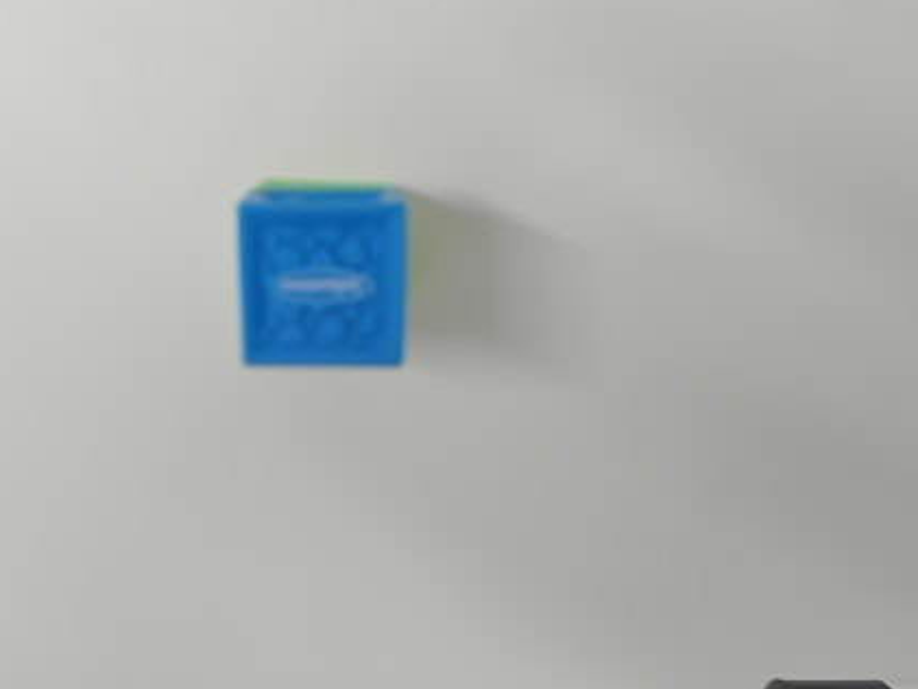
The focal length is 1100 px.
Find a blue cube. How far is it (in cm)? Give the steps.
Location: (321, 247)
Opposite edges: (243, 274), (404, 274)
Span in the image = 404 - 243 = 161 px
Real span ~ 5.2 cm
Depth = focal length * real span / span in the image = 1100 * 5.2 / 161 = 35.5 cm
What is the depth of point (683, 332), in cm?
46.4
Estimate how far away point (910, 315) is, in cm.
46.3
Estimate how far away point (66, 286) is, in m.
0.458
